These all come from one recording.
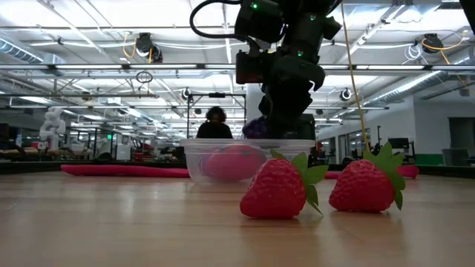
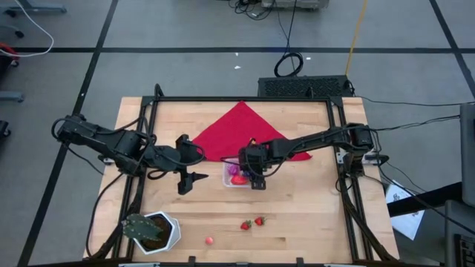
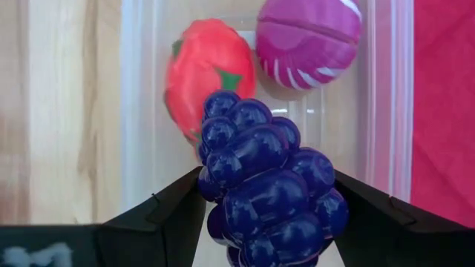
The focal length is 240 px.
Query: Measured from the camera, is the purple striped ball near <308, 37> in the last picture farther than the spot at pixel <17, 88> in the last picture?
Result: no
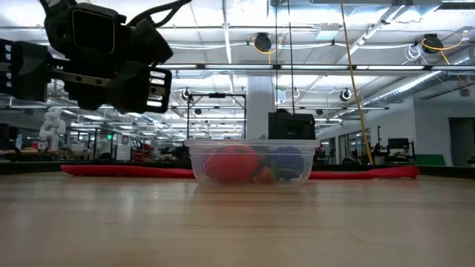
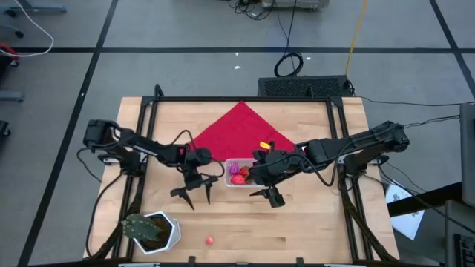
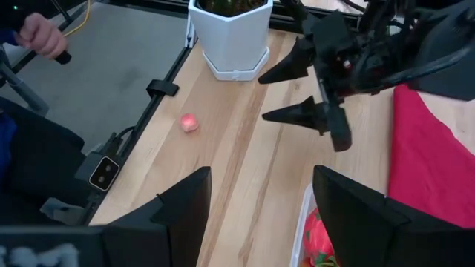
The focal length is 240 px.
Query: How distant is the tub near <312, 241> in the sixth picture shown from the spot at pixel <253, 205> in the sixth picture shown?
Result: approximately 9.7 cm
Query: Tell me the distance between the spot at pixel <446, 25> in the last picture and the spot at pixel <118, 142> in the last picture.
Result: approximately 41.8 cm
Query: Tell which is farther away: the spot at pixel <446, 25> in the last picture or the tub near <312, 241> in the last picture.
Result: the tub near <312, 241> in the last picture
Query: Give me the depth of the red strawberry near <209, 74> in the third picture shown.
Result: approximately 10.7 cm
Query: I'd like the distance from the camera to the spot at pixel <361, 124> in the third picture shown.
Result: approximately 15.0 cm
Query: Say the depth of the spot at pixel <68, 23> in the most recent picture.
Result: approximately 189.2 cm
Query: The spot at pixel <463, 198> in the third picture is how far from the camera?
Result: approximately 14.7 cm
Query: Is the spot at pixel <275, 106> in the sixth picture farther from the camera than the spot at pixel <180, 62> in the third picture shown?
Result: yes
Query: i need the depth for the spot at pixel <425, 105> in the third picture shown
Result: approximately 14.8 cm
